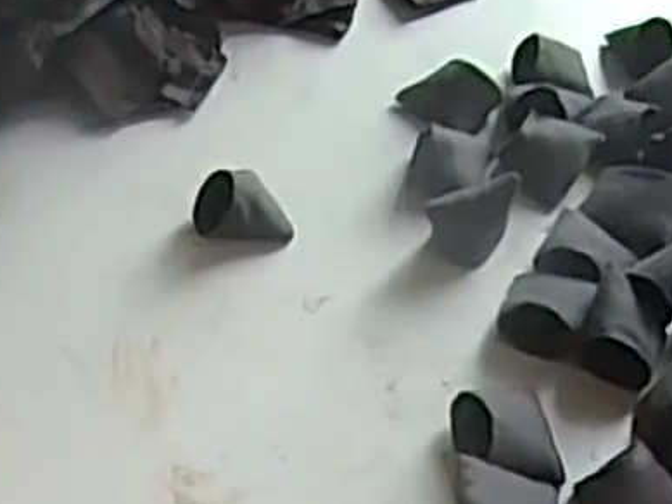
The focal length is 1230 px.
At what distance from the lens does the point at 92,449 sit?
1.557 feet

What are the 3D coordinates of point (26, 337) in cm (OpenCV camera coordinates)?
(-12.8, 3.6, 50.8)

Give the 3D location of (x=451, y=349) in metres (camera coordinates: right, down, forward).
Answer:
(0.048, 0.040, 0.518)

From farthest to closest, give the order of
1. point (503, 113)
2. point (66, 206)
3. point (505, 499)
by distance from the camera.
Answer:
point (503, 113) > point (66, 206) > point (505, 499)

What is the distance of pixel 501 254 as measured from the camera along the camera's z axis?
1.847 feet

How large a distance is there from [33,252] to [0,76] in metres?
0.09

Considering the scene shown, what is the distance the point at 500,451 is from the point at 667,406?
7.4 centimetres

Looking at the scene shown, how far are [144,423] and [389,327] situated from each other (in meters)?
0.11

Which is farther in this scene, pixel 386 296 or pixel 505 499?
pixel 386 296

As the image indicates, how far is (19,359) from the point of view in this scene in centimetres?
50.2

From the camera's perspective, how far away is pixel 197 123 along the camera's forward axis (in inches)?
23.58

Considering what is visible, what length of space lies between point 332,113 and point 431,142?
0.06 m

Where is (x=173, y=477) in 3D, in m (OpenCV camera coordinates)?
(-0.062, 0.085, 0.469)

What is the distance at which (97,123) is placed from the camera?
59.2 cm

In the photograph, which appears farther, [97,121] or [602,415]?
[97,121]

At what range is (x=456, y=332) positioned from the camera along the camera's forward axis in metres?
0.53

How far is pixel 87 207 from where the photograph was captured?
555 millimetres

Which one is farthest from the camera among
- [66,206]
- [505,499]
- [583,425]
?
[66,206]

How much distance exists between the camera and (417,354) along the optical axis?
51.7 cm

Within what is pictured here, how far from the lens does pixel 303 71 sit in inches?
24.83

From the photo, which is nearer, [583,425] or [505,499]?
[505,499]

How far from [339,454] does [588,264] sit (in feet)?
0.45

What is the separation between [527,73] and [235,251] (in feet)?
0.61
